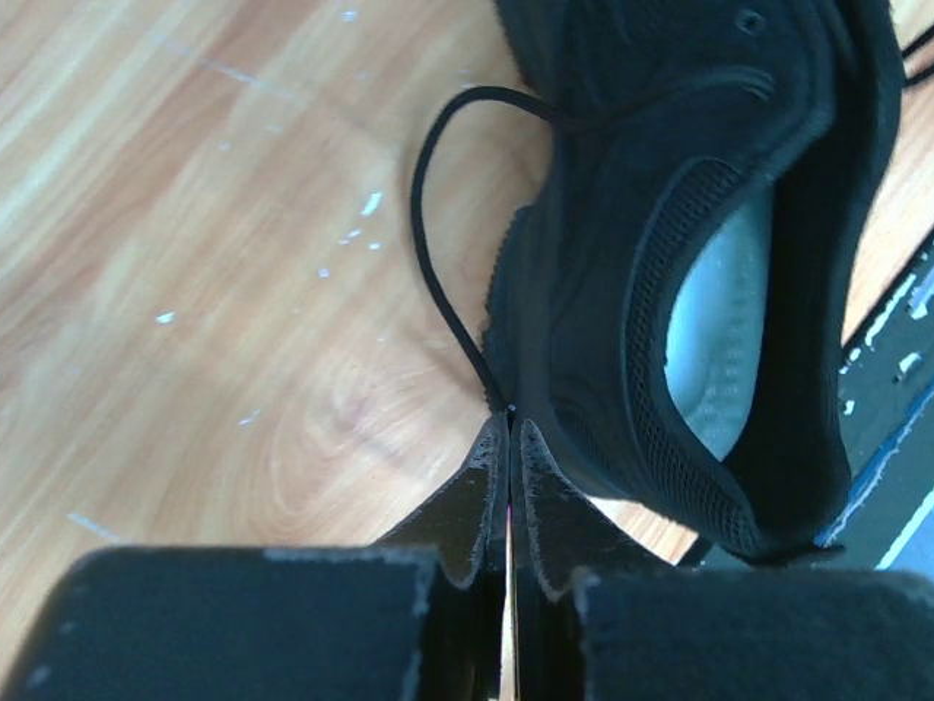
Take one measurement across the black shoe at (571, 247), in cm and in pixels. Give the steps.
True size ≈ 13.2 cm
Endpoints: (411, 226), (847, 285)
Size in the image = √((847 − 411)² + (285 − 226)²) = 440 px
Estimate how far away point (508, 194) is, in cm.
21.8
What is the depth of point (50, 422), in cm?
18.1
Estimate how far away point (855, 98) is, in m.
0.15
